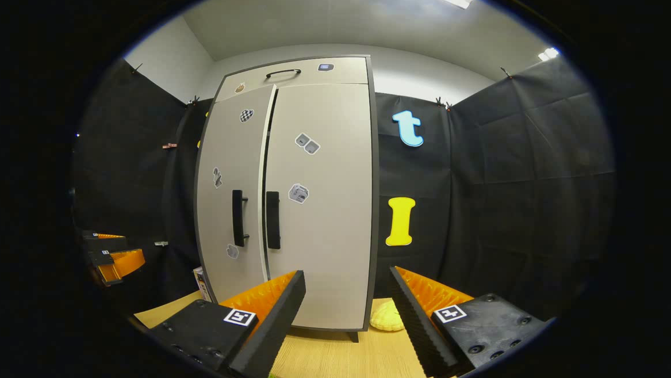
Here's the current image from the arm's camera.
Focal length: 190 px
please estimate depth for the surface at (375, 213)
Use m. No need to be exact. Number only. 0.42
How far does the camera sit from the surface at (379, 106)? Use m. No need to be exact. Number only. 1.17
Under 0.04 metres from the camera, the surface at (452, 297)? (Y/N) N
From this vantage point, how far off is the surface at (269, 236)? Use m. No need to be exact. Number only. 0.41
